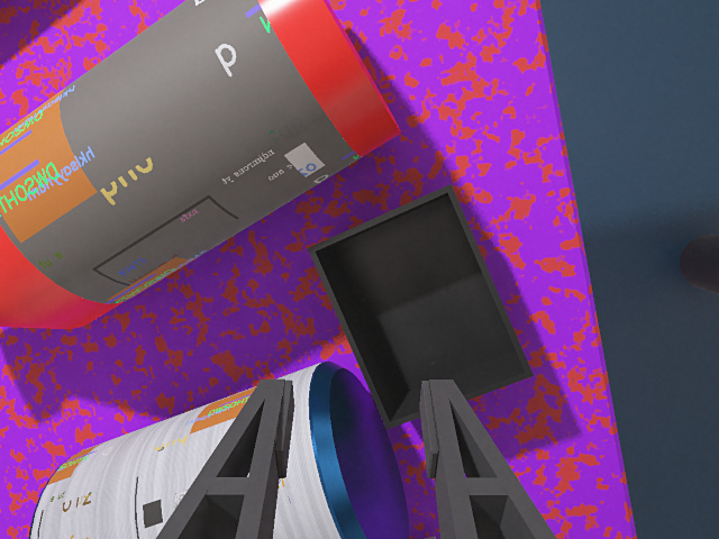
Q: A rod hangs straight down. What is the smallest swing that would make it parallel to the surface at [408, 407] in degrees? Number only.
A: 0
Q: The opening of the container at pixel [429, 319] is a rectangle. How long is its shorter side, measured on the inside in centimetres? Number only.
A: 4.8
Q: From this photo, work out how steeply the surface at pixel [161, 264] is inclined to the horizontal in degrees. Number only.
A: 72
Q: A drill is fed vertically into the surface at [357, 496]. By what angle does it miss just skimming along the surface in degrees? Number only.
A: 0
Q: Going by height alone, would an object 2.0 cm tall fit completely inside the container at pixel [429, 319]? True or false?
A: true
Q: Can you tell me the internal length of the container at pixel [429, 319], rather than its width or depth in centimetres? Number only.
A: 6.3
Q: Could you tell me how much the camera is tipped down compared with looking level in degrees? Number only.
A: 79
